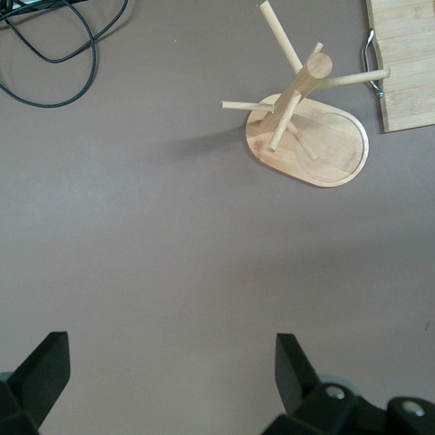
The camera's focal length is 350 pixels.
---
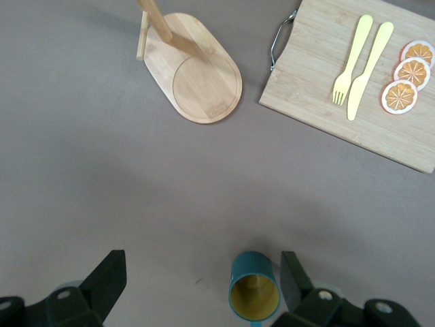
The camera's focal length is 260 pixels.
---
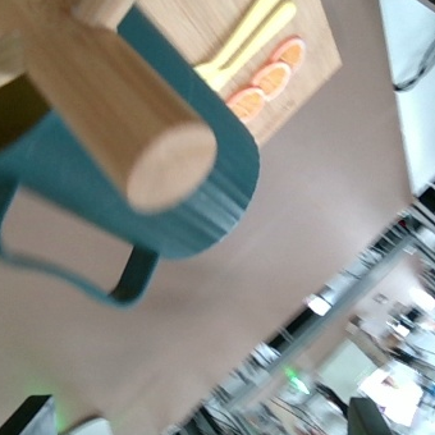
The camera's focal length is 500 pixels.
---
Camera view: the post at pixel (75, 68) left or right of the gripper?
left
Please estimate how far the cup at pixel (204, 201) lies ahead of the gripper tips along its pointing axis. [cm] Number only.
3.1
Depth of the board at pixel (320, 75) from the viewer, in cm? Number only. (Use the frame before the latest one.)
46.2
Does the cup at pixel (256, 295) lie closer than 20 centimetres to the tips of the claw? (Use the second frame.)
no
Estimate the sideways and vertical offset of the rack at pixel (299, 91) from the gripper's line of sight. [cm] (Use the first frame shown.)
right 12.5, up 18.4
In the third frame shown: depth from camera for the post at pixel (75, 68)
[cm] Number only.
11.0
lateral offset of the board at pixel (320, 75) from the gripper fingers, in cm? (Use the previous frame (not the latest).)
right 18.7
